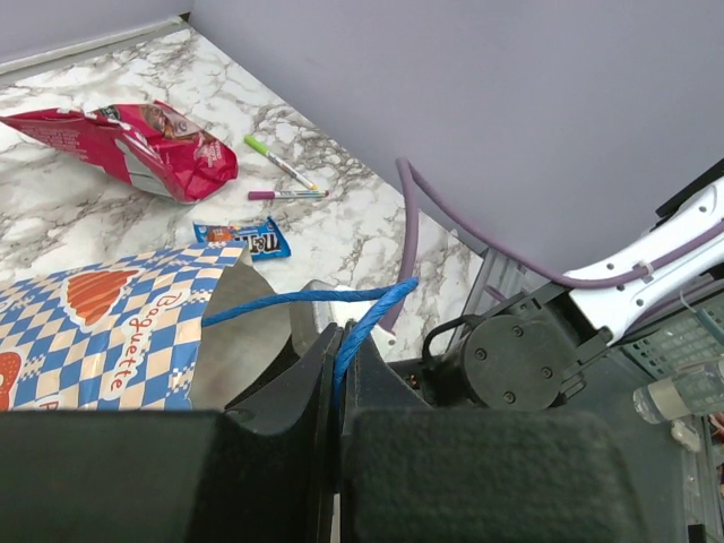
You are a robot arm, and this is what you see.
Along the optical axis, pixel (653, 508) is offset behind pixel (6, 184) by two hundred four millimetres.
Along the optical axis, pixel (209, 84) is offset behind pixel (670, 65) by one hundred sixty-six millimetres.
The z-distance from the camera to pixel (532, 207) is seven hundred ninety-five millimetres.
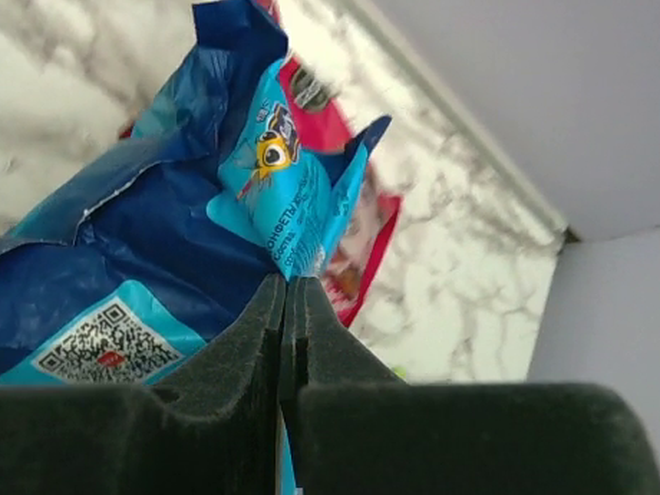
Along the optical axis, pixel (436, 62) is offset behind pixel (82, 243) by three hundred ninety-one millimetres.
Along the optical axis, pixel (469, 279) is offset behind pixel (194, 289) by three hundred seventy-five millimetres.
The z-distance from the camera to pixel (118, 335) is one hundred thirty-eight millimetres.
